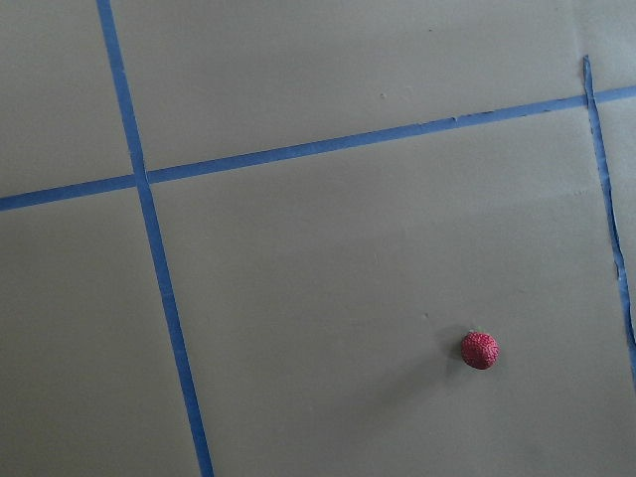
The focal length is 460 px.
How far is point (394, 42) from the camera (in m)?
0.391
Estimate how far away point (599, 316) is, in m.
0.423
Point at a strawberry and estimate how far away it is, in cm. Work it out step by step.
Location: (480, 348)
Opposite edges: (471, 366), (487, 334)
Size in the image = √((487 - 471)² + (366 - 334)²) = 36 px
Real size ≈ 3.0 cm
Depth = focal length × real size / size in the image = 460 × 3.0 / 36 = 38.3 cm
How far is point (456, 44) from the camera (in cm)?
40.0
